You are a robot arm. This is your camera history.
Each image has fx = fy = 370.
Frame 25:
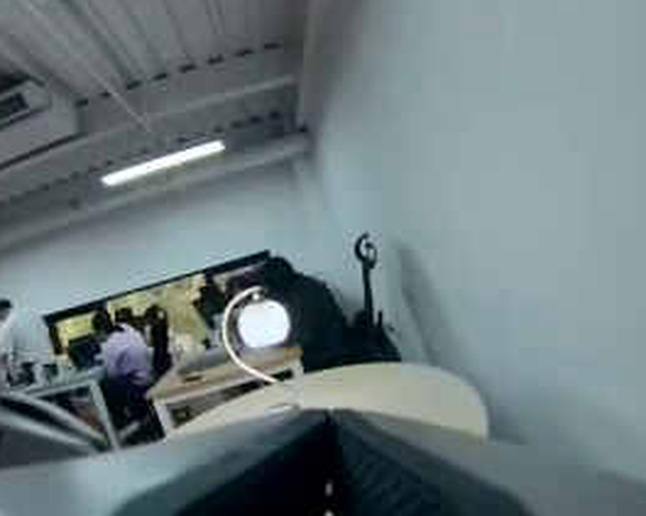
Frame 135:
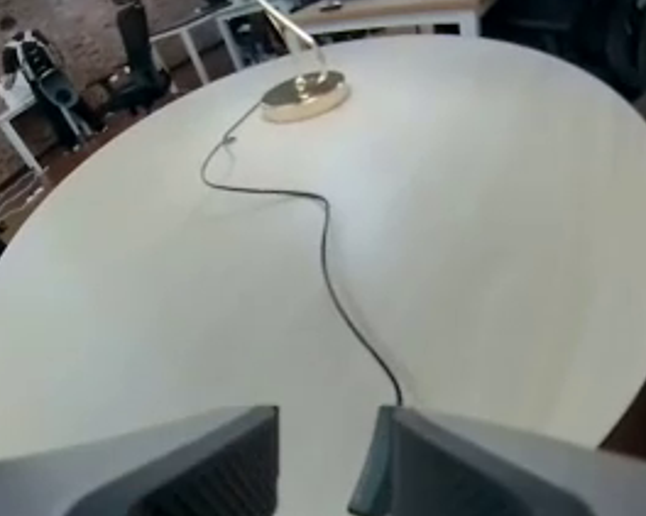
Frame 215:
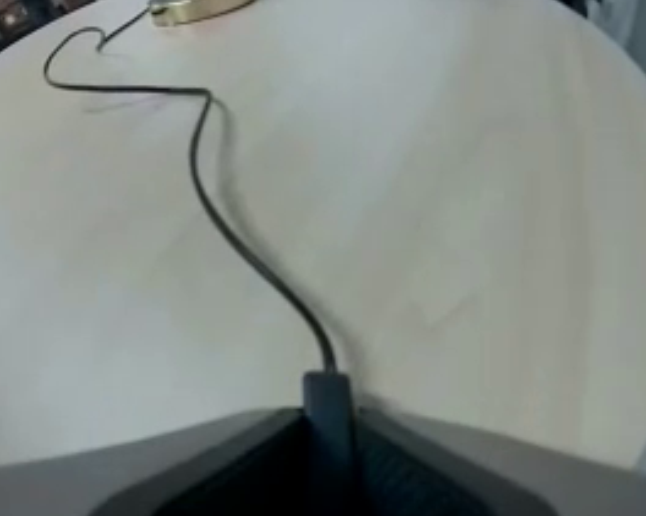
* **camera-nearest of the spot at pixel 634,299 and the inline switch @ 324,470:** The inline switch @ 324,470.
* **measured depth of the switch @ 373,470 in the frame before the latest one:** 0.2 m.
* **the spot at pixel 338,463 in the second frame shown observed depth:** 0.2 m.
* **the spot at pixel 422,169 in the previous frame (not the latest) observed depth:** 0.4 m.
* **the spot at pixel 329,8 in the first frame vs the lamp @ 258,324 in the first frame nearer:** The lamp @ 258,324 in the first frame.
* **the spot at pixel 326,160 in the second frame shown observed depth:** 0.4 m.
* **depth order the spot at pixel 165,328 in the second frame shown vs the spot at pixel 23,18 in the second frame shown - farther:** The spot at pixel 23,18 in the second frame shown.
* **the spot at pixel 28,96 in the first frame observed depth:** 2.0 m.
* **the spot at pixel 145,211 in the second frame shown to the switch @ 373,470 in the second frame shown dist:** 0.4 m.
